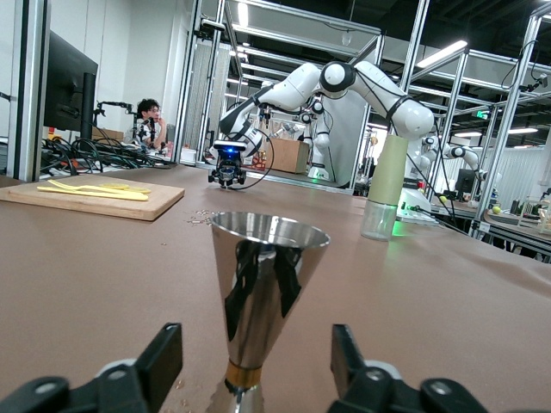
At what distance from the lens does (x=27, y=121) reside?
0.62 m

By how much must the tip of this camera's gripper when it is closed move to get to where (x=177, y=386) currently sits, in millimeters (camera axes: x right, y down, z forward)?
(-48, 41, 29)

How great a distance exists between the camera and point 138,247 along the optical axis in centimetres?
41.7

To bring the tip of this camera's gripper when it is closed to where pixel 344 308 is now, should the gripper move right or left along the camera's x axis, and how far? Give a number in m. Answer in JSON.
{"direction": "right", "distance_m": 0.079}

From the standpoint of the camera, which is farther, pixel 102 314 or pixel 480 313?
pixel 480 313

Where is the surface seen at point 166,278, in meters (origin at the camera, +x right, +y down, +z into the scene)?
(-0.115, 0.070, 0.341)

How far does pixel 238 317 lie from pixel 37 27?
74.2 cm

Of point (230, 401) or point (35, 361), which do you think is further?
point (35, 361)

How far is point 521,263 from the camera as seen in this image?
2.551 feet

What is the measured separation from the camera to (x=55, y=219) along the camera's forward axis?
18.45 inches

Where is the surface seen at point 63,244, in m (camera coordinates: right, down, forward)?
(-0.248, 0.040, 0.382)

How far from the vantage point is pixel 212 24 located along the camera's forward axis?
1668mm

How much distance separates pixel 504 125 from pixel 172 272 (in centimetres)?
206.0

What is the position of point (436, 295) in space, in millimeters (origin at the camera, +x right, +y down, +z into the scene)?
(209, 113, 441)

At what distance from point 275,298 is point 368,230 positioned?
681 millimetres

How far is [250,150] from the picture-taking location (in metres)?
1.19

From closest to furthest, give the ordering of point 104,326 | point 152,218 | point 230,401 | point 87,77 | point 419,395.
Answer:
point 419,395 → point 230,401 → point 104,326 → point 152,218 → point 87,77

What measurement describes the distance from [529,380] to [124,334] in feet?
1.04

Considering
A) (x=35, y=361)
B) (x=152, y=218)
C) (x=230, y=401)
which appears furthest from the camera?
(x=152, y=218)

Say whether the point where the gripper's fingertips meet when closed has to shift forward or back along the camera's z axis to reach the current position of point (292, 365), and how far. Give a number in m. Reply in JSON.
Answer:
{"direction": "forward", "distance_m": 0.069}

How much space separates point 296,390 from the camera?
0.21 meters

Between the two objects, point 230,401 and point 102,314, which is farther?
point 102,314

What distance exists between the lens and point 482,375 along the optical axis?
0.26 meters

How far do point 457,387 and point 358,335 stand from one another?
0.20 meters

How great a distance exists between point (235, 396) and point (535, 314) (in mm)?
463

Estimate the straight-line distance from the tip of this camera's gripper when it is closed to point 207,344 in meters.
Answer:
0.09

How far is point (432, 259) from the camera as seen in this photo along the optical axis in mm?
651
